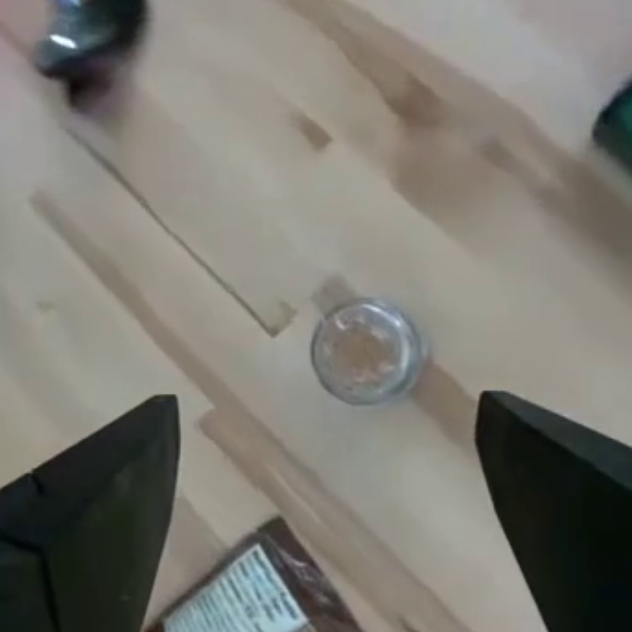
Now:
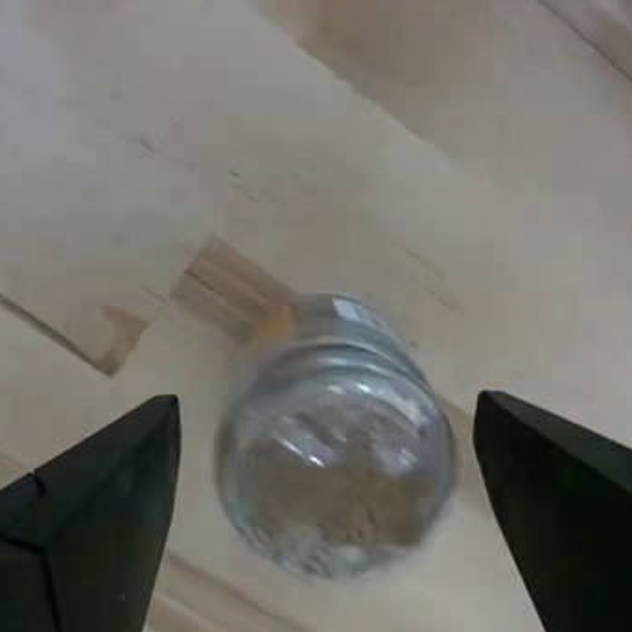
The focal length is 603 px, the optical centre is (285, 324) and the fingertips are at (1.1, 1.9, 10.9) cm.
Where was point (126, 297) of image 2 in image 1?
[289, 297]
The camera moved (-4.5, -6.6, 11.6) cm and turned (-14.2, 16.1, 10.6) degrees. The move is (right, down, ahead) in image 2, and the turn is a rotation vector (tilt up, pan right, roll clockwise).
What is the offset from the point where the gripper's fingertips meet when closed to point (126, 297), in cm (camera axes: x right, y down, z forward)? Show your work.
Match in image 1: (289, 297)
Lens distortion: small
Without the rotation = (289, 297) rotated by (14.2, -16.1, -10.6) degrees = (91, 154)
Parallax in y = 154 - 297 = -143 px
Pixels from centre = 154 - 324 = -170 px
Depth = (focal length · move down - pixels from centre · move ahead) / parallax = (603 · (-6.6) - (-170) · 11.6) / (-143) = (-3979.8 - (-1972)) / (-143) = -2007.8 / (-143) = 14.0 cm
Right of the camera = (x - centre x) · depth / focal length = (126 - 285) · 14.0 / 603 = -3.7 cm
Down from the camera = (y - centre y) · depth / focal length = (297 - 324) · 14.0 / 603 = -0.6 cm
From the fingertips = (right, down, depth) - fingertips = (-3.7, -0.6, 14.0) - (1.1, 1.9, 10.9) = (-4.8, -2.5, 3.1) cm
Between the fingers? no
